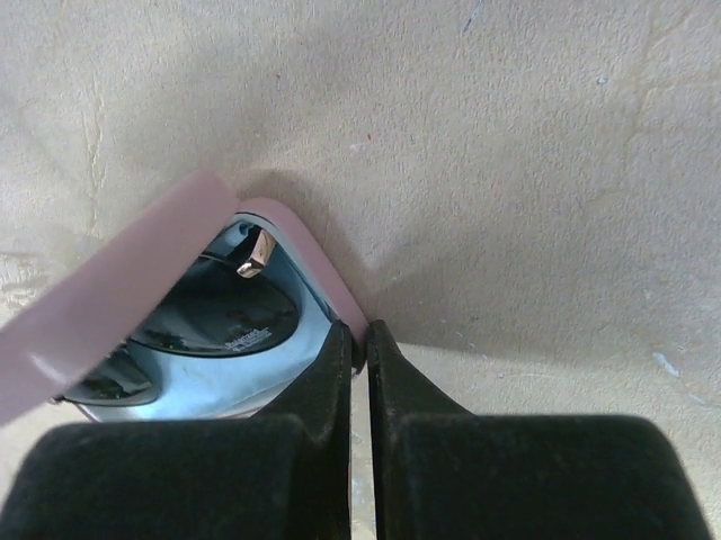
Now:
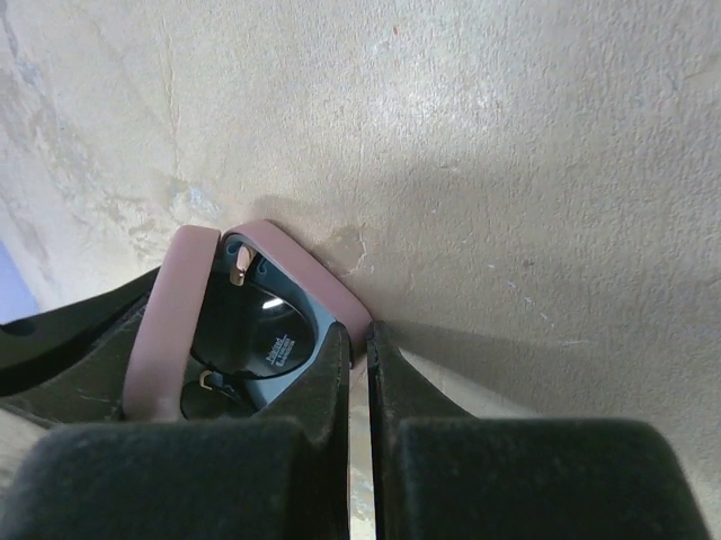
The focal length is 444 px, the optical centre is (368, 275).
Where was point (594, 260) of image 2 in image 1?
[524, 315]
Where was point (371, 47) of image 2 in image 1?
[345, 146]
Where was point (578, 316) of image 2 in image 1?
[511, 355]
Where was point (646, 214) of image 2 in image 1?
[560, 285]
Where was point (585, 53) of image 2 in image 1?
[523, 177]
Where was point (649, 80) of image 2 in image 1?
[565, 200]
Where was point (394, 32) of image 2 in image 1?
[369, 138]
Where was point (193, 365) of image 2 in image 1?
hidden
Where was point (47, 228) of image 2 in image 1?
out of view
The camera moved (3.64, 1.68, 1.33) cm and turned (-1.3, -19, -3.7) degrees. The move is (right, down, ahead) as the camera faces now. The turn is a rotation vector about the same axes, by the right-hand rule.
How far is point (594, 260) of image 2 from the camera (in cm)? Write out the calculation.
Same point in image 1: (524, 315)
Lens distortion: small
Without the rotation = (524, 315) rotated by (1.3, 19, 3.7) degrees = (715, 329)
Disparity in x = 715 - 594 = 121 px
Pixels from centre = 715 - 368 = 347 px
Depth = (focal length · move right - pixels from centre · move ahead) / disparity = (444 · 3.64 - 347 · 1.33) / 121 = (1616.16 - 461.51) / 121 = 1154.65 / 121 = 9.5 cm
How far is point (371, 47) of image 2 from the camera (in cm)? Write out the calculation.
Same point in image 1: (345, 146)
Lens distortion: small
Without the rotation = (345, 146) rotated by (1.3, 19, 3.7) degrees = (505, 133)
Disparity in x = 505 - 371 = 134 px
Pixels from centre = 505 - 368 = 137 px
Depth = (focal length · move right - pixels from centre · move ahead) / disparity = (444 · 3.64 - 137 · 1.33) / 134 = (1616.16 - 182.21) / 134 = 1433.95 / 134 = 10.7 cm
